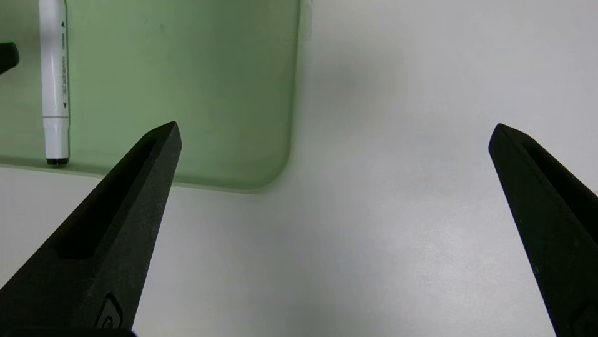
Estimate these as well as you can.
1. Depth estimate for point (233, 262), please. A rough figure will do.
About 31 centimetres from the camera.
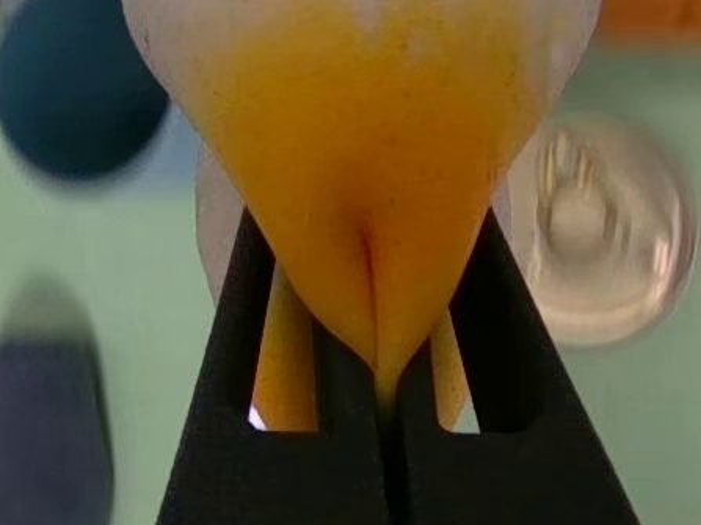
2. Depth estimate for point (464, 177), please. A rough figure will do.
About 9 centimetres from the camera.
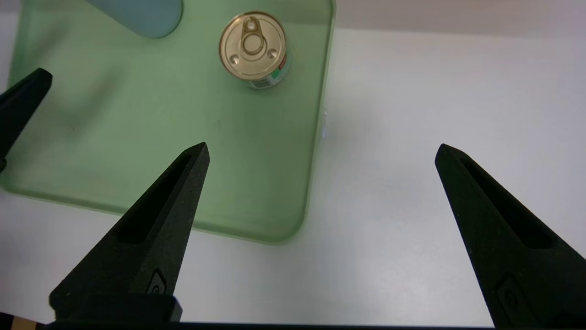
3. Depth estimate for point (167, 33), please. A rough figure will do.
About 33 centimetres from the camera.
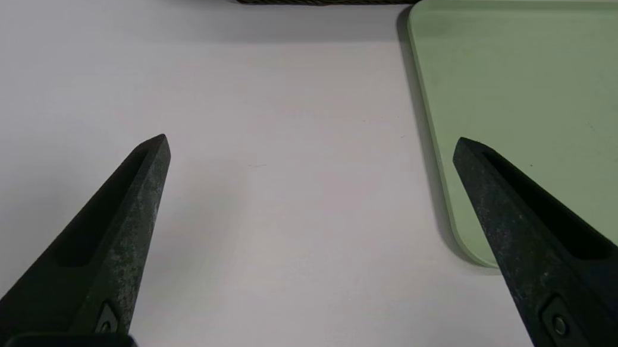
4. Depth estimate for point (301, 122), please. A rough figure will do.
About 33 centimetres from the camera.
